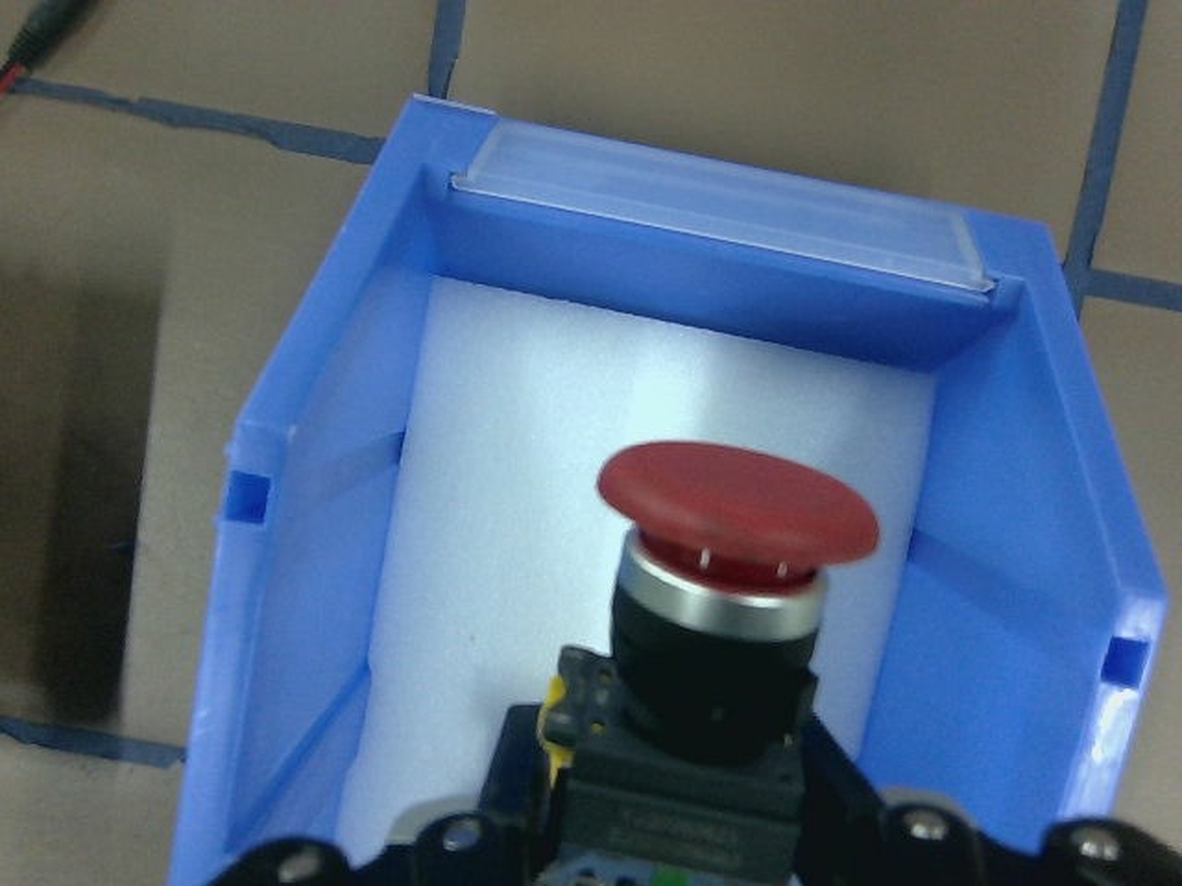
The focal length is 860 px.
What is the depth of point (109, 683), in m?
0.330
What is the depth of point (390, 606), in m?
0.294
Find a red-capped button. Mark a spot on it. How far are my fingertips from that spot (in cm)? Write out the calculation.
Where the fingertips would meet: at (657, 752), depth ≈ 16.0 cm
Red-capped button: at (739, 504), depth ≈ 12.4 cm
Ahead = object depth - fingertip depth = 12.4 - 16.0 = -3.6 cm
Right of the fingertips ≈ 0.9 cm
Down from the fingertips ≈ -4.9 cm
Distance = sqrt(ahead^2 + right^2 + down^2) = sqrt((-3.6)^2 + 0.9^2 + (-4.9)^2) = 6.1 cm
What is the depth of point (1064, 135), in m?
0.309
